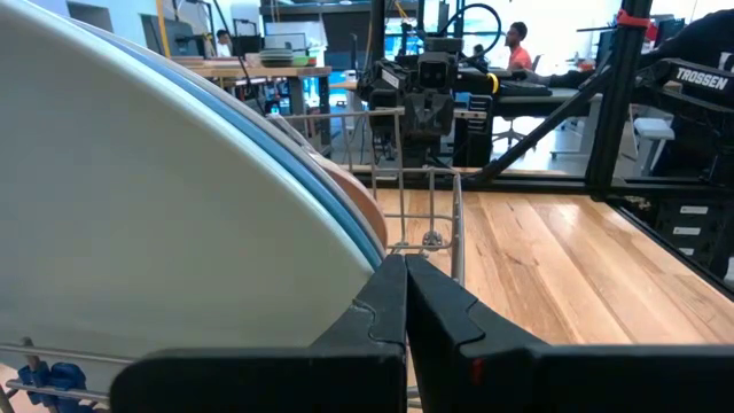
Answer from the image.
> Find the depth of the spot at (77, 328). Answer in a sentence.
The camera is 162mm from the spot at (77, 328).
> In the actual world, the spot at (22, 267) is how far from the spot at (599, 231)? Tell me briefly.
Estimated: 635mm.
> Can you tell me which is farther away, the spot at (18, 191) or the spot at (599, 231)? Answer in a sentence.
That's the spot at (599, 231).
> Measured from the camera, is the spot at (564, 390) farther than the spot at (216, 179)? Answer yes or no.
No.
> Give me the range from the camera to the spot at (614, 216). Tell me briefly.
Roughly 610mm from the viewpoint.
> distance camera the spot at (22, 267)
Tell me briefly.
Roughly 153mm from the viewpoint.
